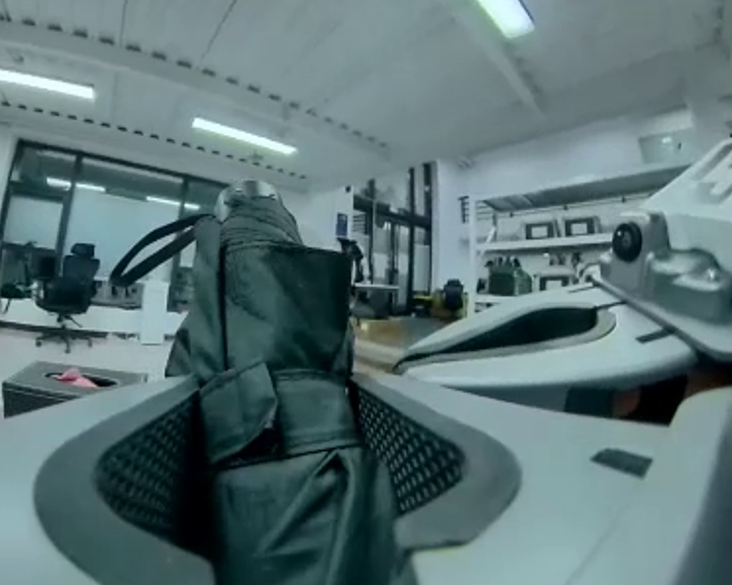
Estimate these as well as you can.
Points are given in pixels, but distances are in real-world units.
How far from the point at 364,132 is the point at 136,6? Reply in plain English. The estimated distance from the point at 364,132 to the point at 136,6 is 2886 mm.
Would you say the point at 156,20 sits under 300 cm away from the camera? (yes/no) Yes.
